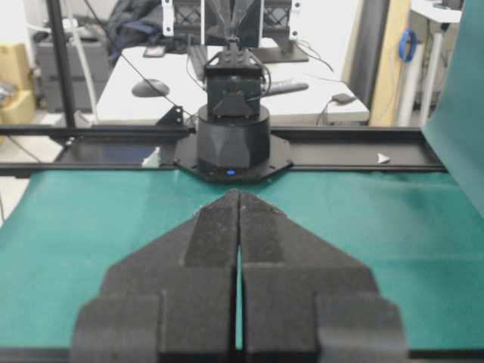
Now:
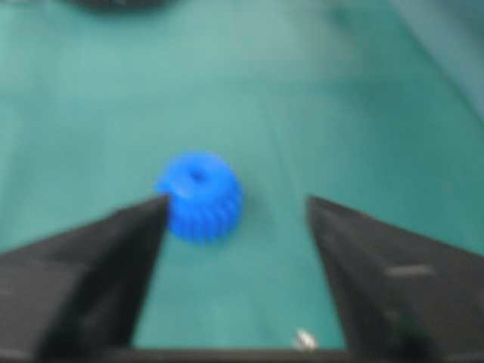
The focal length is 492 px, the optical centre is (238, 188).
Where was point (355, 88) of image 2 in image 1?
[432, 265]
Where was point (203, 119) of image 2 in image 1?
hidden
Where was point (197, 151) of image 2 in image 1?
hidden
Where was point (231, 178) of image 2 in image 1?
hidden
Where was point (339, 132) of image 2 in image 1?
[418, 304]
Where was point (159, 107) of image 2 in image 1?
hidden
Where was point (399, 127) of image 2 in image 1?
[474, 304]
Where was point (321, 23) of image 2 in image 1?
[401, 206]
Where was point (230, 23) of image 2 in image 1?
[322, 202]
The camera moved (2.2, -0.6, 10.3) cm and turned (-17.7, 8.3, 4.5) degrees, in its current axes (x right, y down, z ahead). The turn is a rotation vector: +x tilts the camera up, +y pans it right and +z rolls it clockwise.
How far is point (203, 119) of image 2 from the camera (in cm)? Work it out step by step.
Match in image 1: hidden, so can't triangulate
Depth: about 48.6 cm
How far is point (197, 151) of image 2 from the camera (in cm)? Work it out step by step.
Match in image 1: hidden, so can't triangulate
Depth: about 45.4 cm
